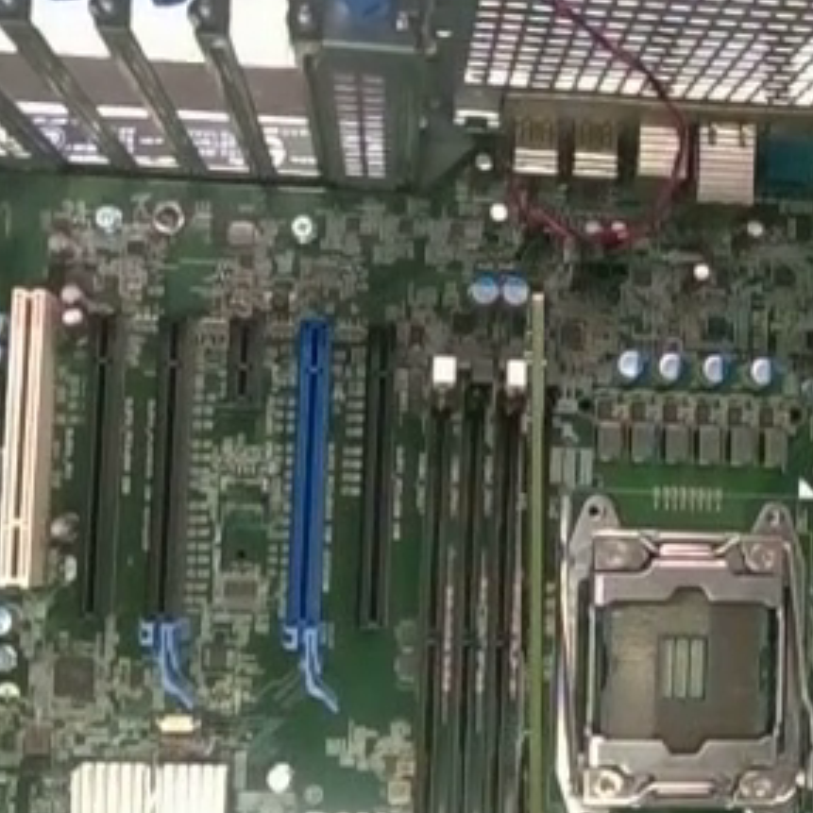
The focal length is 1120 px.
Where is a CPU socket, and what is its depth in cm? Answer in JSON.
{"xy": [681, 652], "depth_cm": 34.2}
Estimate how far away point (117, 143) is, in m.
0.308
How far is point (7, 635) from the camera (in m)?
0.328
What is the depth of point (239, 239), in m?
0.339
